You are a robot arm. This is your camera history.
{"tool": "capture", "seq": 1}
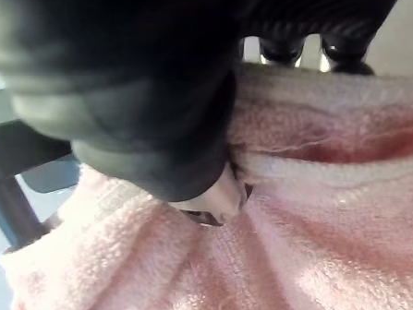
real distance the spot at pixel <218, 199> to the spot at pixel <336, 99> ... 0.06 m
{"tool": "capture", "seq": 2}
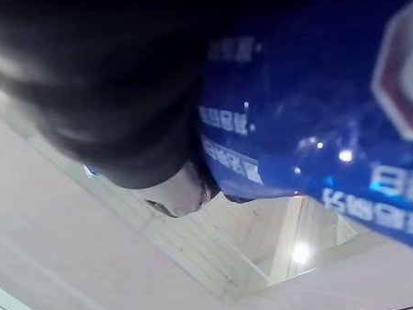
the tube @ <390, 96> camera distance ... 0.04 m
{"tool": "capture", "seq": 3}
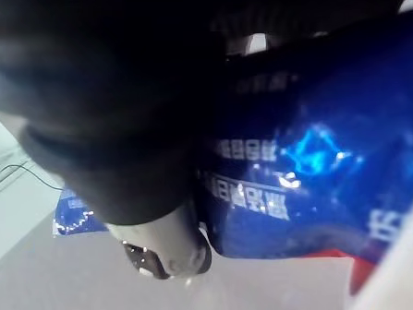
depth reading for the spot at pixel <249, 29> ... 0.07 m
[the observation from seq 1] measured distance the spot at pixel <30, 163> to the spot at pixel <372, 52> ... 0.19 m
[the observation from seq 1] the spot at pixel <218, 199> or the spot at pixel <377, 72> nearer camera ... the spot at pixel <218, 199>
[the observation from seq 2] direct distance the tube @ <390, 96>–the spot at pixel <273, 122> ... 0.02 m
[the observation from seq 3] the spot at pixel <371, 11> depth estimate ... 0.07 m
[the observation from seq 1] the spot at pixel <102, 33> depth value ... 0.05 m
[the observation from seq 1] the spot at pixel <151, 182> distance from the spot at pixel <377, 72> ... 0.12 m
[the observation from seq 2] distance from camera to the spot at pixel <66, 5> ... 0.05 m
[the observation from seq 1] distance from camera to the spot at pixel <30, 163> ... 0.17 m
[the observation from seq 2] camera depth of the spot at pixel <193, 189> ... 0.09 m
